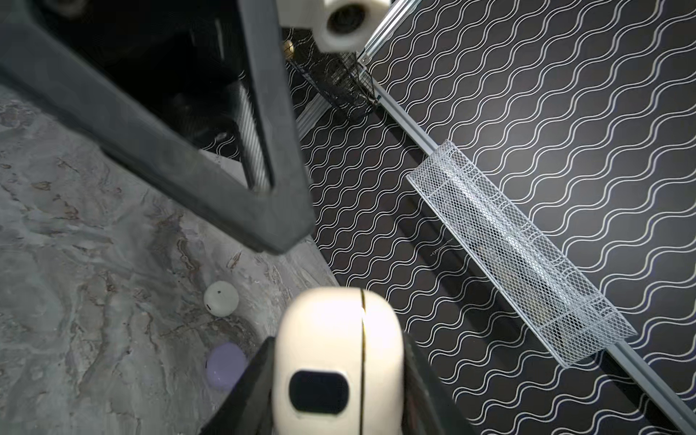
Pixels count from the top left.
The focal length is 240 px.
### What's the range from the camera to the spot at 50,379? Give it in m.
0.202

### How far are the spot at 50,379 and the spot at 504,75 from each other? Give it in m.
0.849

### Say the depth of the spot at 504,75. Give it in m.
0.569

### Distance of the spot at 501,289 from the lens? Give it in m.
0.415

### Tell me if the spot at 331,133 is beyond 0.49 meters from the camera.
Yes.

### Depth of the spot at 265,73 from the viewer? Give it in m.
0.062

